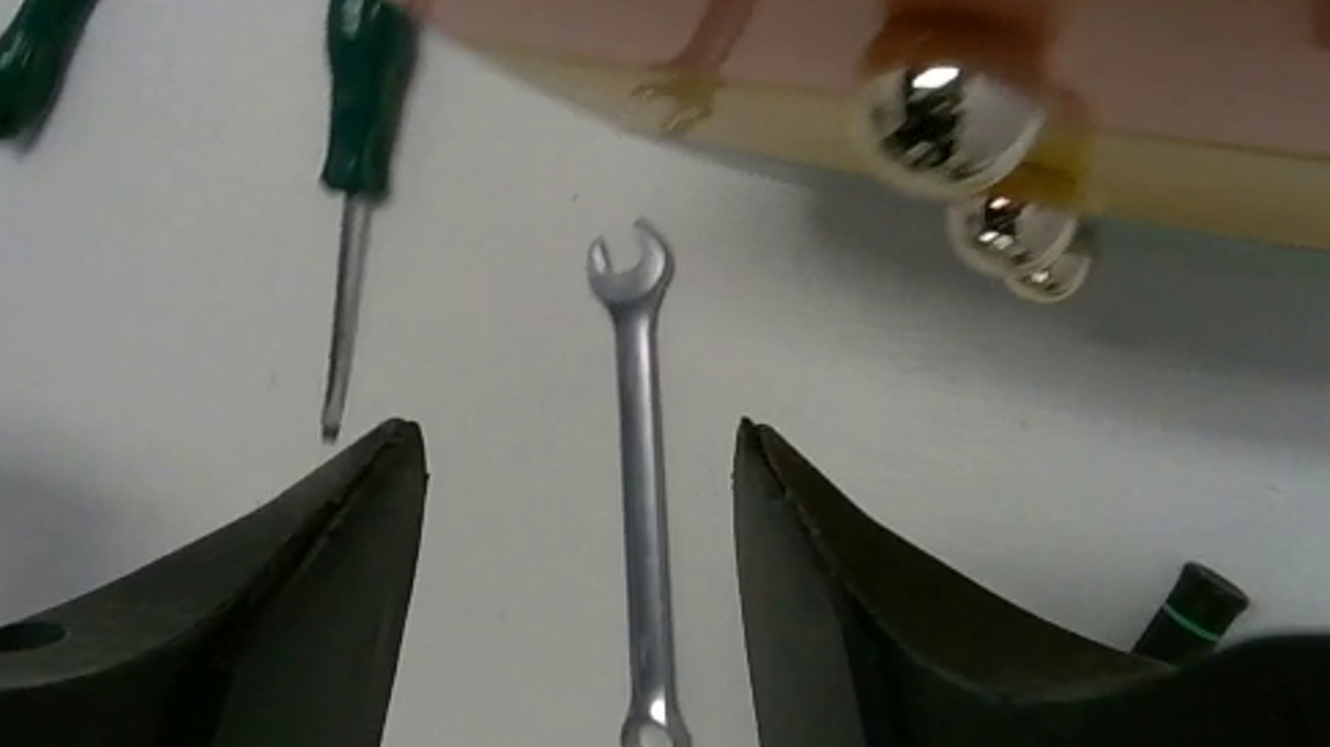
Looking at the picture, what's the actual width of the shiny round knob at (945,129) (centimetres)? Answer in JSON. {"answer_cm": 2.1}
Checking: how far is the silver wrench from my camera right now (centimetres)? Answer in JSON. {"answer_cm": 36.7}
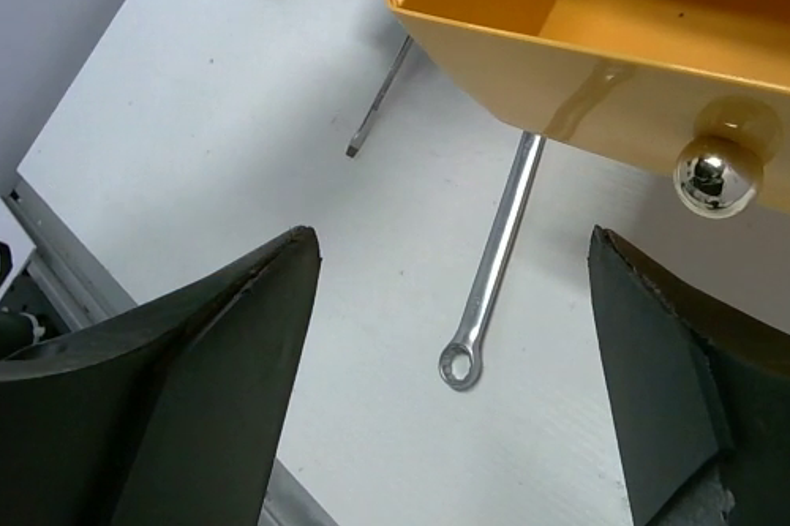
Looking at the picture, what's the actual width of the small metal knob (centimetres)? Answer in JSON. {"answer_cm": 2.2}
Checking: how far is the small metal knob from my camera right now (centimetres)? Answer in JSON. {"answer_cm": 16.1}
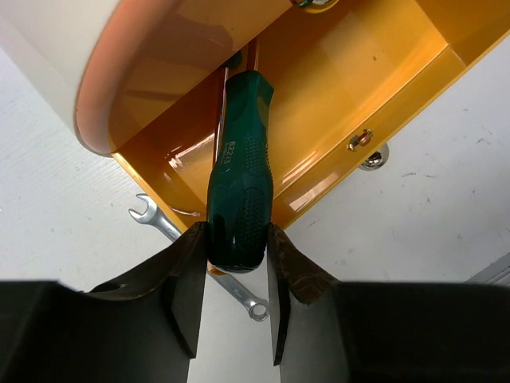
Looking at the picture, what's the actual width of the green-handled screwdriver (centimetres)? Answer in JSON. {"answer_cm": 2.6}
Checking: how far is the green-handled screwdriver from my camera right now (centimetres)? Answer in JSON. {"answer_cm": 13.4}
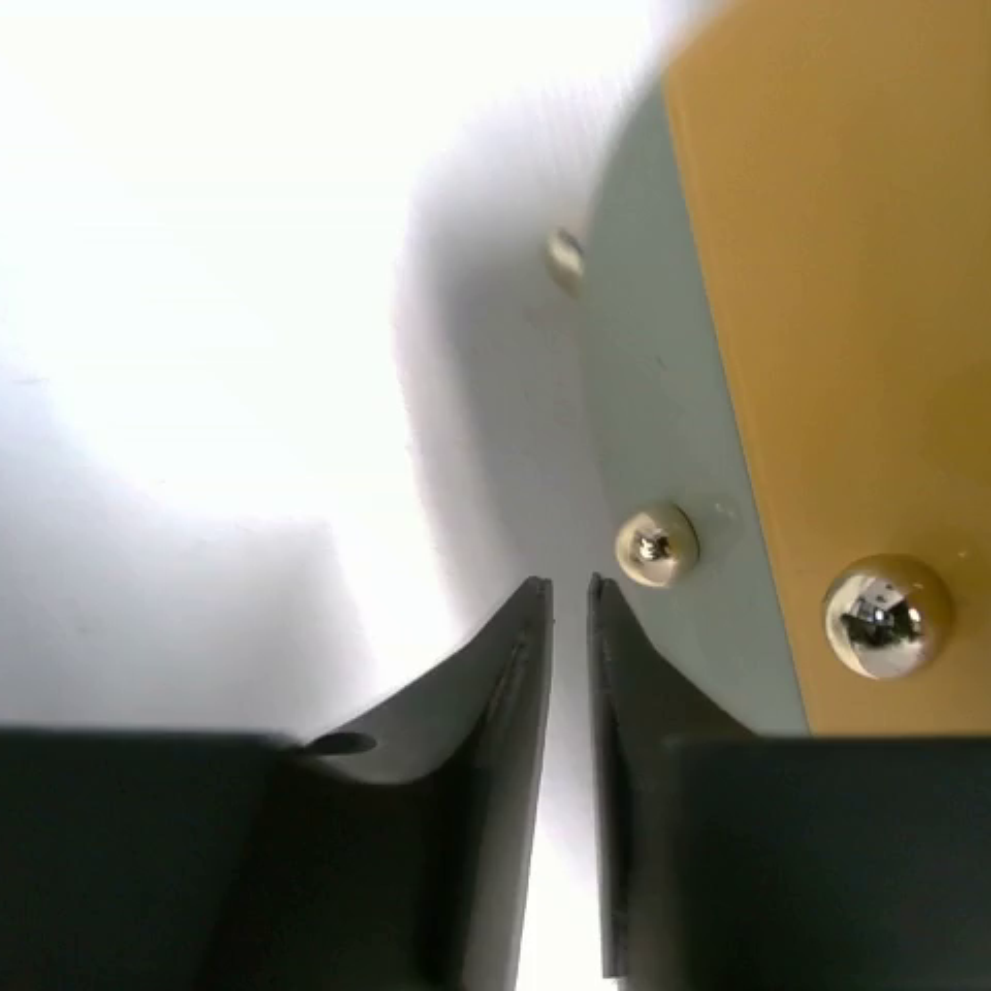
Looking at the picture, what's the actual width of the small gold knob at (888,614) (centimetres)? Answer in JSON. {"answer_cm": 2.1}
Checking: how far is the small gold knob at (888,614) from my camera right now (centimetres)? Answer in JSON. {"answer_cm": 13.6}
